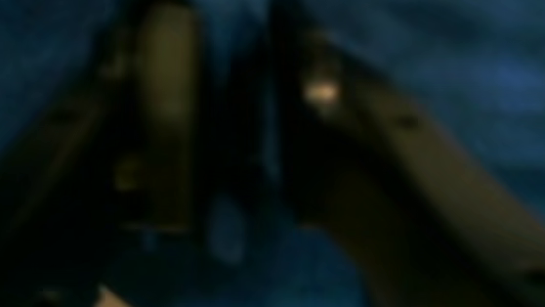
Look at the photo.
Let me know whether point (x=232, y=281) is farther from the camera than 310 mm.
No
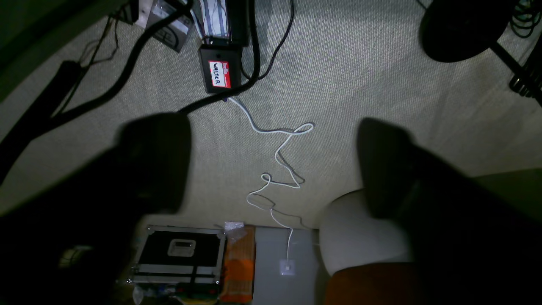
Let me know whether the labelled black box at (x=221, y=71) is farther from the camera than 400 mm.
Yes
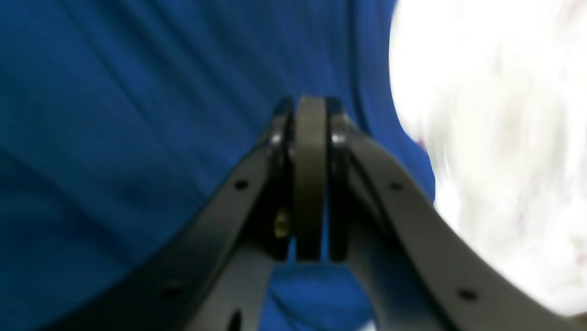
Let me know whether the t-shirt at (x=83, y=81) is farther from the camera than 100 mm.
Yes
